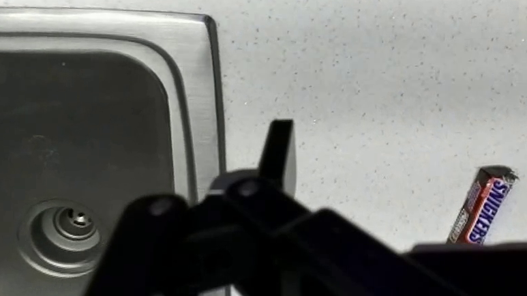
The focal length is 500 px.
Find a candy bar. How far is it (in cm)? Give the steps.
Pixel: (483, 209)
Opposite edges: (466, 198), (495, 214)
Span in the image = √((495 - 466)² + (214 - 198)²) = 33 px
True span ≈ 3.1 cm
Depth = focal length · true span / span in the image = 500 · 3.1 / 33 = 47.0 cm
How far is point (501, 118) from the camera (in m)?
0.487
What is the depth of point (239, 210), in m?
0.105
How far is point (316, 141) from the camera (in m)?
0.480
